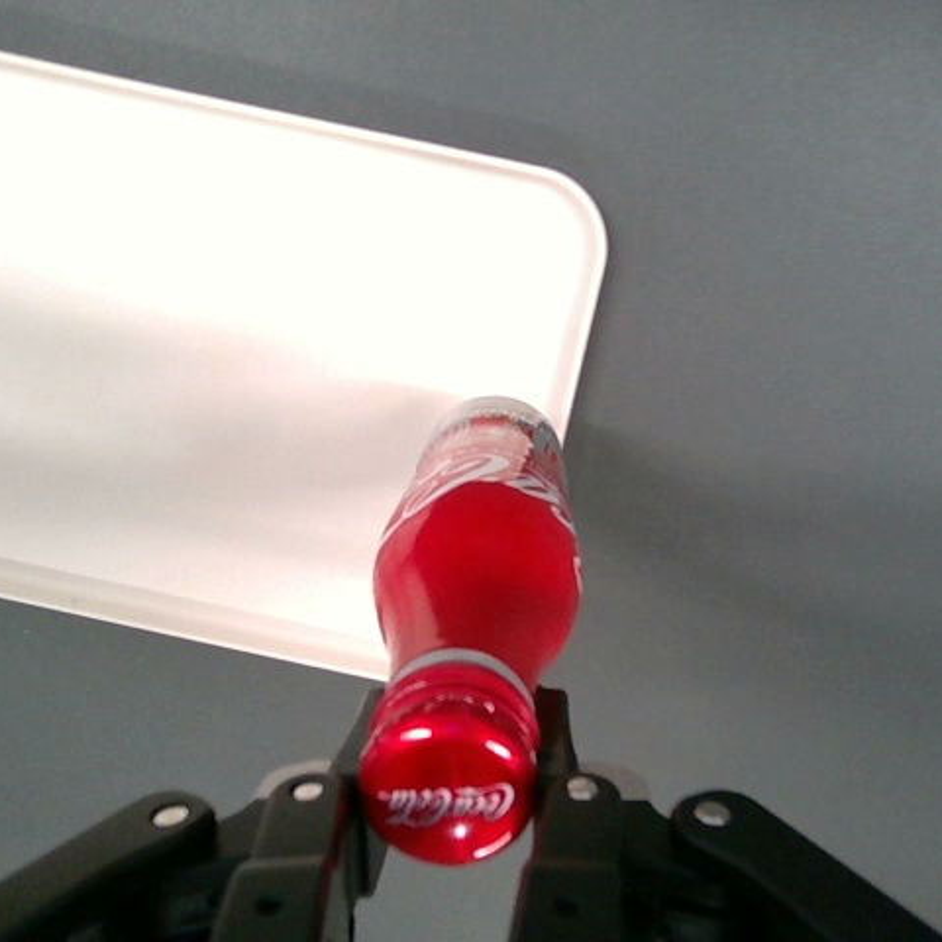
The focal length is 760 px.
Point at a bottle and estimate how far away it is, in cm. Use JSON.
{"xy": [475, 570], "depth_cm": 16.4}
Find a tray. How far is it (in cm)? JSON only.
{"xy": [177, 328], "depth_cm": 36.4}
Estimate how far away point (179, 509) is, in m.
0.39
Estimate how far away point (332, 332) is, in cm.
36.1
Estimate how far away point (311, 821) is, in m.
0.10
